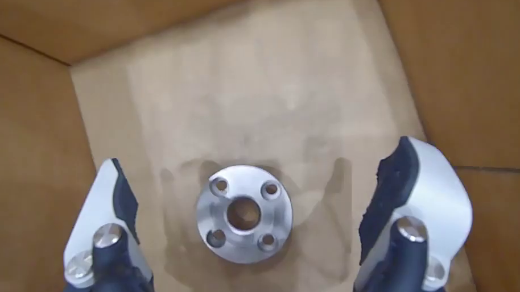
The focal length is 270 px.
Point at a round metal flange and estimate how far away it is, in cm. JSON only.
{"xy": [243, 205], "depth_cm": 16.5}
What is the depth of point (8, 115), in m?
0.132
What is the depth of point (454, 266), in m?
0.158
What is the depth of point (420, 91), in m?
0.159
